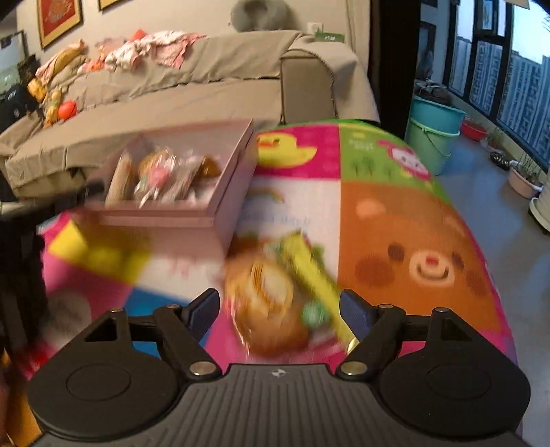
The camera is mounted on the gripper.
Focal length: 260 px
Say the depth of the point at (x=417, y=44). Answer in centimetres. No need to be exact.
85 centimetres
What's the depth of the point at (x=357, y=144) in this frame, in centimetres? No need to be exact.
40 centimetres
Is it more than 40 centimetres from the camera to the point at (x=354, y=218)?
no
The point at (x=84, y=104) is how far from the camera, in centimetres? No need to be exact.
133 centimetres
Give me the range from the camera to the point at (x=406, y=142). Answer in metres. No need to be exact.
1.31 metres
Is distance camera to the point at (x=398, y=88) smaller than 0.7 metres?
no
